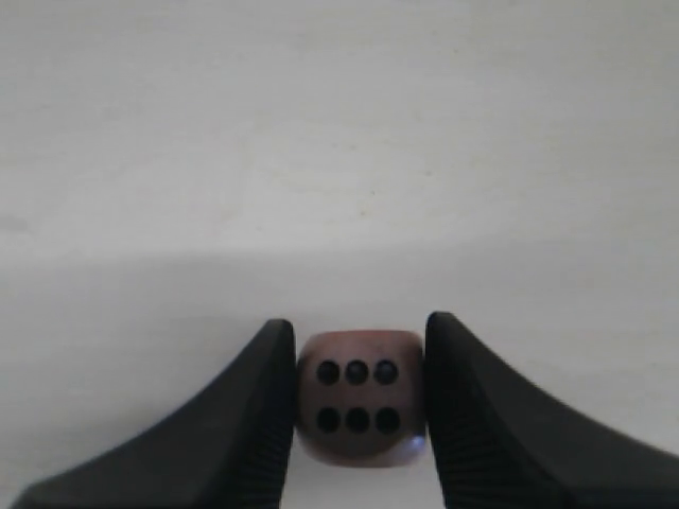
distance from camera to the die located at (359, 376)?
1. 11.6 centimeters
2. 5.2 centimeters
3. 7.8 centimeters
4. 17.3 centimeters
1.

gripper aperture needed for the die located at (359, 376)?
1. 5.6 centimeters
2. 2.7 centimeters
2.

